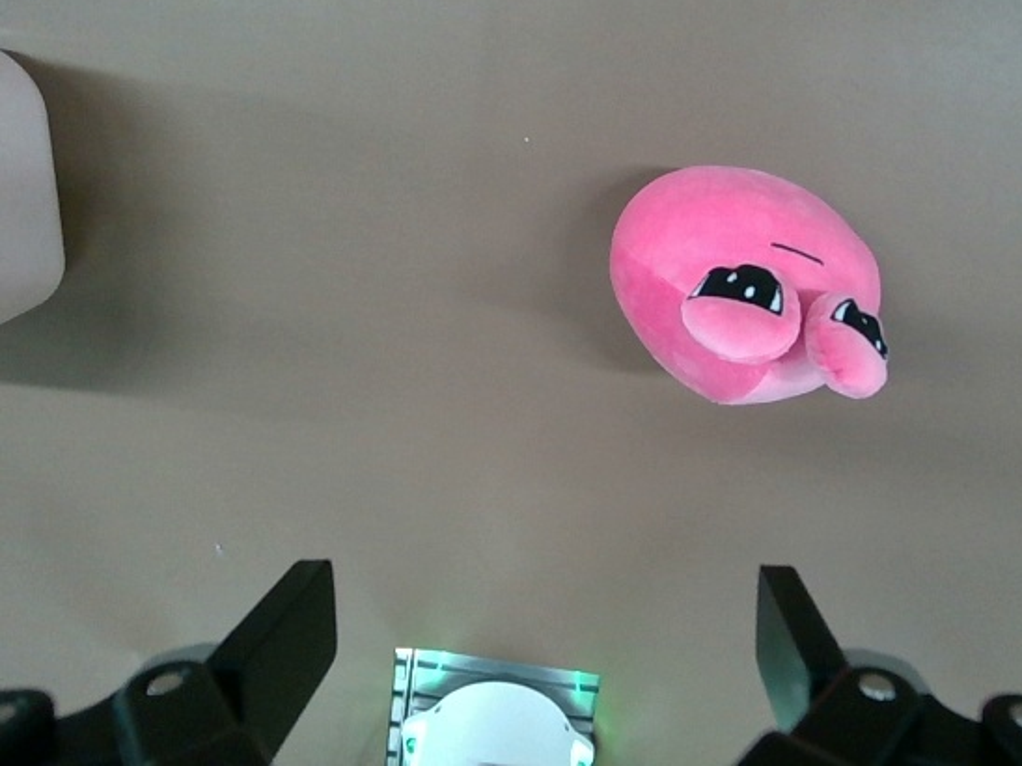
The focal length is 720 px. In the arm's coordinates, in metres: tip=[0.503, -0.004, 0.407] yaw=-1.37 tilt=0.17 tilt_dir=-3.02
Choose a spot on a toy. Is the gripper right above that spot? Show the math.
Toy: pixel (743, 280)
Going straight down, the gripper lands at: (588, 248)
Offset right in the image ≈ 0.088 m
Offset up in the image ≈ 0.014 m, after correcting for the viewing angle (in raw pixels, the point is below the landing spot)
Image right, in the arm's axes = (cos(yaw), sin(yaw)) = (cos(-1.37), sin(-1.37)) = (0.199, -0.980)
Image up, in the arm's axes = (-sin(yaw), cos(yaw)) = (0.980, 0.199)
Move = offset right × image right + offset up × image up = 0.088 × (0.199, -0.980) + 0.014 × (0.980, 0.199) = (0.031, -0.083) m
New position = tip + move = (0.503, -0.004) + (0.031, -0.083) = (0.534, -0.087) m
Length of the move = √(0.031² + (-0.083)²) = 0.089 m
Lined up (within 0.02 m)? 0.089 ≥ 0.02, so no
